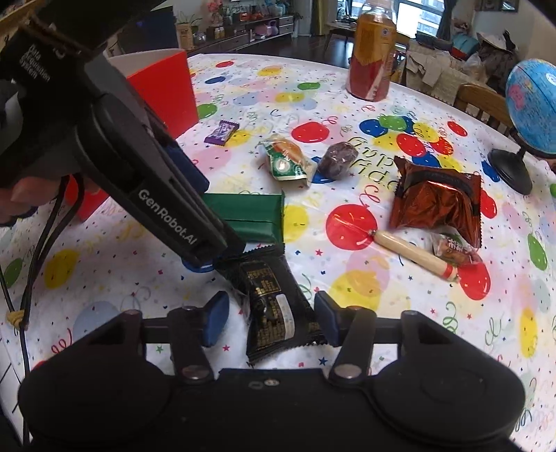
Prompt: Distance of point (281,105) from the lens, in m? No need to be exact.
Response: 0.34

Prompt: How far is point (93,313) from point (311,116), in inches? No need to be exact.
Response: 13

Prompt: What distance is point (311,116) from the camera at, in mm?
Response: 322

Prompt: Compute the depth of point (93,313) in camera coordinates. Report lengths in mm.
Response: 168

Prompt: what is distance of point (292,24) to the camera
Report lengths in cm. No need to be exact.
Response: 313

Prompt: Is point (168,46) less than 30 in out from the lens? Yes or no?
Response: No

